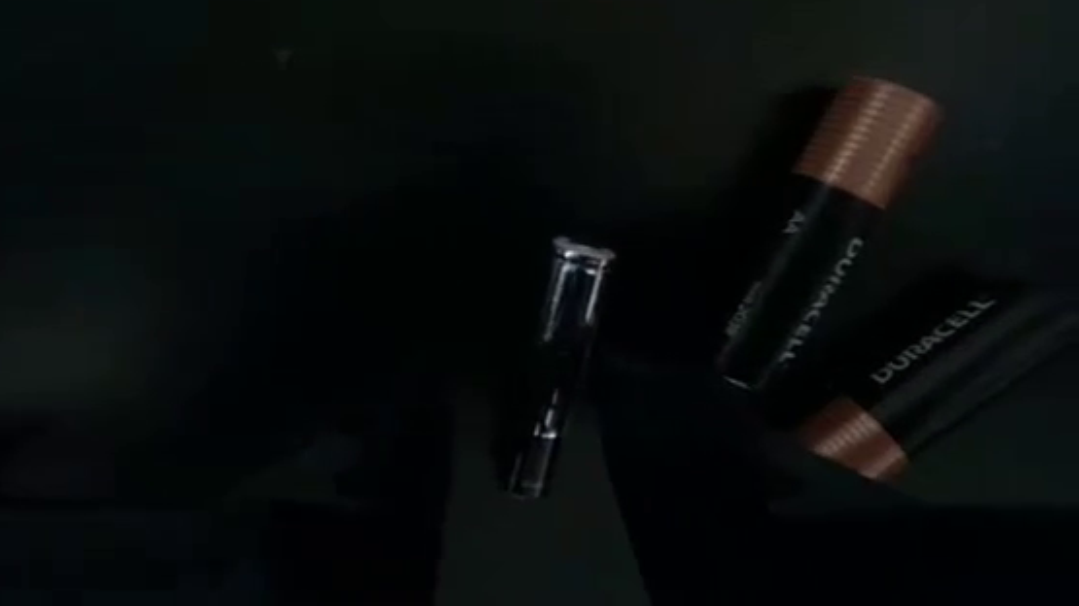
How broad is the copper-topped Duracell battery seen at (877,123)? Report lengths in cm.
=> Approx. 1.2 centimetres.
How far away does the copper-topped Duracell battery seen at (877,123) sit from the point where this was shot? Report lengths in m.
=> Approx. 0.091 metres.
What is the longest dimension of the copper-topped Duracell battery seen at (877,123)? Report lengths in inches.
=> Approx. 1.9 inches.
